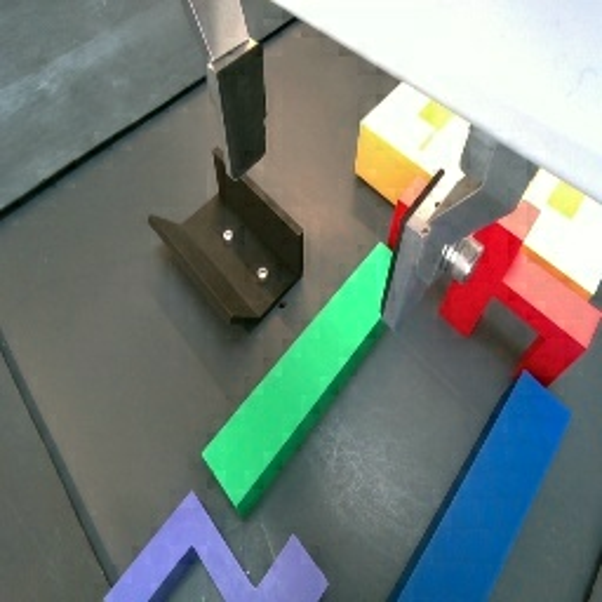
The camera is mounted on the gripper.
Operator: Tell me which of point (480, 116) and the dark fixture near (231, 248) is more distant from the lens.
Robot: The dark fixture near (231, 248)
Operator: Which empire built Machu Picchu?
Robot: Machu Picchu was built by the Inca Empire.
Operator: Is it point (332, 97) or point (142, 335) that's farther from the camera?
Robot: Point (332, 97)
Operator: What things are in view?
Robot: Green, blue, purple, red and yellow-and-white blocks, a black bracket-like holder and metal gripper fingers on a dark surface.
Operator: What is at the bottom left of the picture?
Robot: A purple zigzag-shaped block
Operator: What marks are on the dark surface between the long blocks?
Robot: Faint, pale scuffs and scratches
